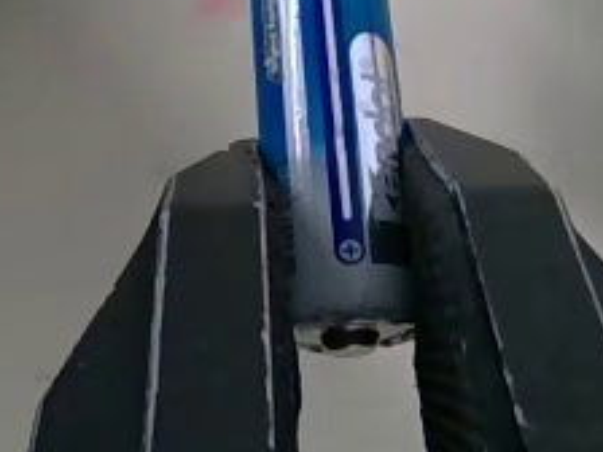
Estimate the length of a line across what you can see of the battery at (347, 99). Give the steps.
Actual span ≈ 1.3 cm
Opposite edges: (259, 105), (396, 96)
Apparent span = √((396 − 259)² + (105 − 96)²) = 137 px
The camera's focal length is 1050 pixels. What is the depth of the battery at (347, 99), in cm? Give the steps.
Distance from the camera = focal length × actual span / apparent span = 1050 × 1.3 / 137 = 10.0 cm
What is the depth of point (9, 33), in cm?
18.4
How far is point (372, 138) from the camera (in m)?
0.093
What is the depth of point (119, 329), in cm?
6.8
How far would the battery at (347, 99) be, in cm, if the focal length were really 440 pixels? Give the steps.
Distance from the camera = focal length × actual span / apparent span = 440 × 1.3 / 137 = 4.2 cm
